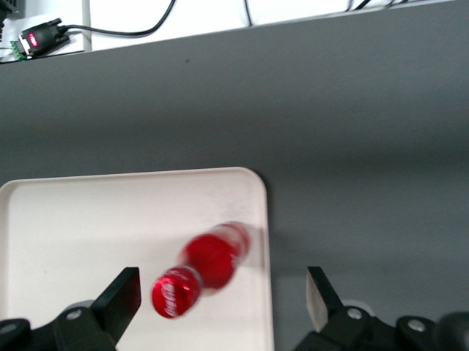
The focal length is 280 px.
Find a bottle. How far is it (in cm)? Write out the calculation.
Position in the image: (209, 259)
Edges: (181, 249), (221, 288)
Span in pixels = √((221 − 181)² + (288 − 249)²) = 56 px
Actual span ≈ 4.6 cm
Depth = focal length × actual span ÷ span in pixels = 280 × 4.6 ÷ 56 = 23.0 cm
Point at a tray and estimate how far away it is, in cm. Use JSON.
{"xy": [74, 230], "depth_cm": 36.8}
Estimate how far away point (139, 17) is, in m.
0.437
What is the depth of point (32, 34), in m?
0.448
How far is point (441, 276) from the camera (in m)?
0.314
